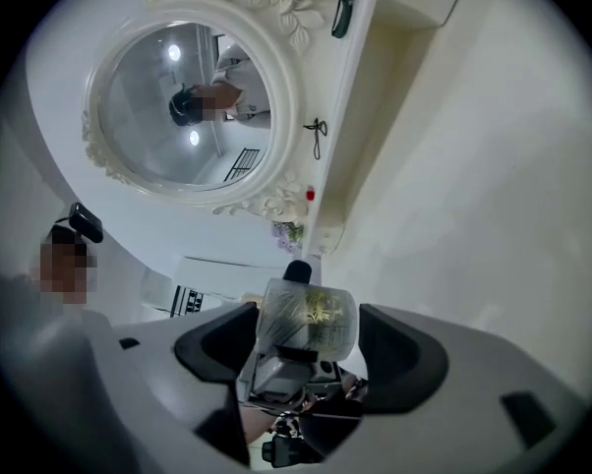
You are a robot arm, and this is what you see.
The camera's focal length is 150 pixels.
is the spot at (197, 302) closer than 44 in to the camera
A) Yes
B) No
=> B) No
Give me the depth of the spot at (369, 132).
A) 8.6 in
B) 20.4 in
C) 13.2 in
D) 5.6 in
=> A) 8.6 in
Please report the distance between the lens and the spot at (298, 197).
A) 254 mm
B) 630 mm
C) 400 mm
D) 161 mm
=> C) 400 mm
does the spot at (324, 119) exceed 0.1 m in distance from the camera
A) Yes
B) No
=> A) Yes
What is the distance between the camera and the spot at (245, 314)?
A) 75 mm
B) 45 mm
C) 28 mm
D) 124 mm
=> A) 75 mm
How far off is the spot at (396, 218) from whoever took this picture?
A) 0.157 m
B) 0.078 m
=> A) 0.157 m
